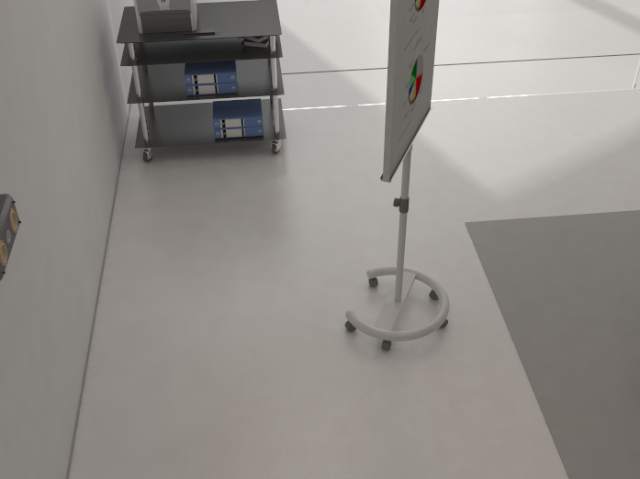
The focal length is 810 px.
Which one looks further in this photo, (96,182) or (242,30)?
(242,30)

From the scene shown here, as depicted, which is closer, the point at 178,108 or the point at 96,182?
the point at 96,182

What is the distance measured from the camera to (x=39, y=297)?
322 cm

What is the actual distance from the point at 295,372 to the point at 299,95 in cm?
261

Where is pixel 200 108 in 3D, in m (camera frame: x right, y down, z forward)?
(-0.83, -0.91, 5.70)

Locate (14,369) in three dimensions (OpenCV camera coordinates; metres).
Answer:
(-1.07, 0.45, 2.83)

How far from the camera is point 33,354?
10.1 feet

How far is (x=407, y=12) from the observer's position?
3.02 metres

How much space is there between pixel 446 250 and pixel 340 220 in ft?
2.19

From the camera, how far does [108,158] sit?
16.4 feet

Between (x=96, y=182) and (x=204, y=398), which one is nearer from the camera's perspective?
(x=204, y=398)

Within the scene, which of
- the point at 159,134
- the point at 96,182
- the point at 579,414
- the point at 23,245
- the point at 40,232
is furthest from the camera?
the point at 159,134

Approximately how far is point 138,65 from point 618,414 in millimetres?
3341

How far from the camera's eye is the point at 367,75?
5.85 m

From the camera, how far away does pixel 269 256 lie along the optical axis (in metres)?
4.59

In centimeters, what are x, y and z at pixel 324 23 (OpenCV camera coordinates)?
(3, -147, 558)

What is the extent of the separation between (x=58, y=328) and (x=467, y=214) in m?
2.51

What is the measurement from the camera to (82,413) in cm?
370

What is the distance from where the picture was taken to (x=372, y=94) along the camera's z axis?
594 cm

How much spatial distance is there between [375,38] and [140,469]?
3457 mm

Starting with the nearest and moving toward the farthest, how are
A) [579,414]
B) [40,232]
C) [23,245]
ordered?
[23,245] < [40,232] < [579,414]

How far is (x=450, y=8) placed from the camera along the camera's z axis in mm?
5609

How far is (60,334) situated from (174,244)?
1283 mm
